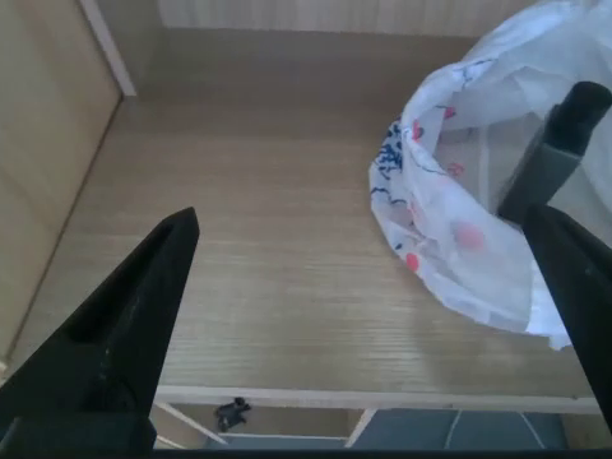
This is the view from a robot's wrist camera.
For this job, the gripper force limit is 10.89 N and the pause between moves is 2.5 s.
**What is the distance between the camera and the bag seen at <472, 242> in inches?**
11.6

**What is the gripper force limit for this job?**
The gripper force limit is 10.89 N.

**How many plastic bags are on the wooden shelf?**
One plastic bag.

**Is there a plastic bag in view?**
Yes, a plastic bag is in view.

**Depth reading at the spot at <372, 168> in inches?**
15.2

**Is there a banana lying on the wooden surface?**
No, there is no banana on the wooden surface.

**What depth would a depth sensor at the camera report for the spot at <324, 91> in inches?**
18.8

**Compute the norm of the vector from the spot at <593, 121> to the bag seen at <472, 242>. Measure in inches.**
4.8

